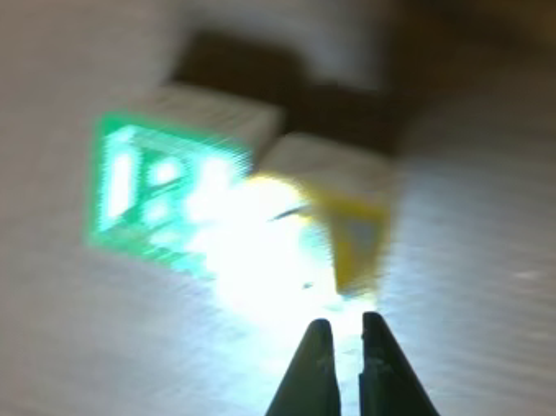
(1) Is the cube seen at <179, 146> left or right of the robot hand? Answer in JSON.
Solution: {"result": "left"}
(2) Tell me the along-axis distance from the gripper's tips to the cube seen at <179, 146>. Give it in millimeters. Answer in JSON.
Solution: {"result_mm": 21}
